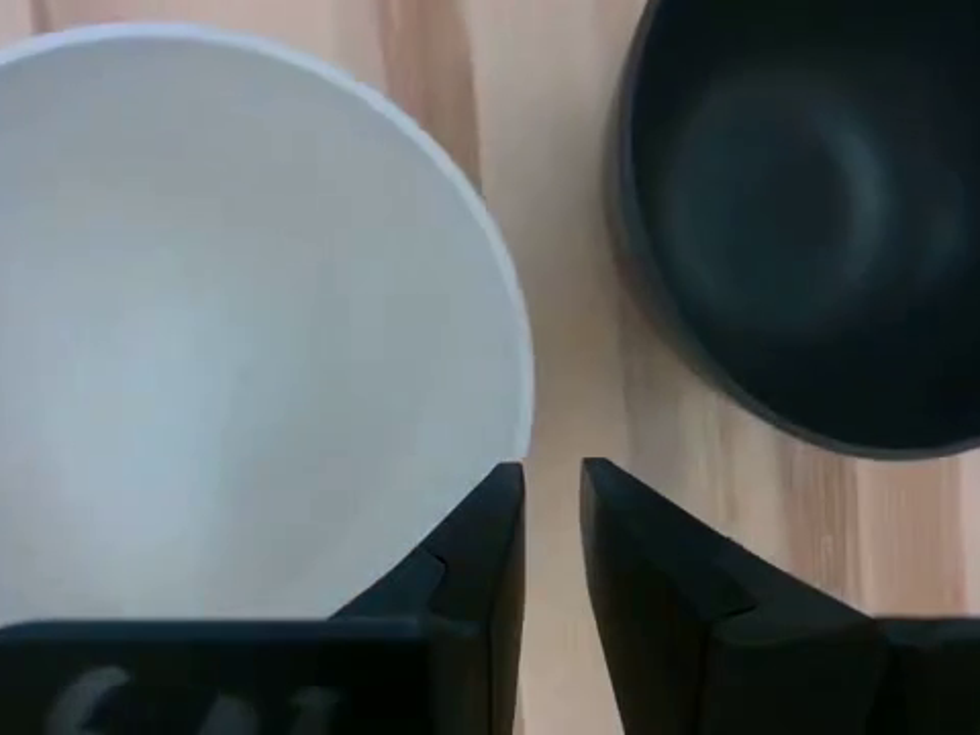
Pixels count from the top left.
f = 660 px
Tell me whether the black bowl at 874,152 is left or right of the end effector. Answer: right
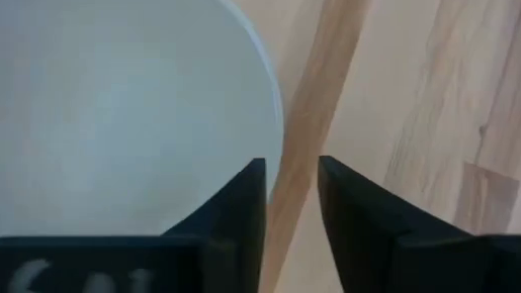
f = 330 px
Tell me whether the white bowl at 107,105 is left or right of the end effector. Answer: left
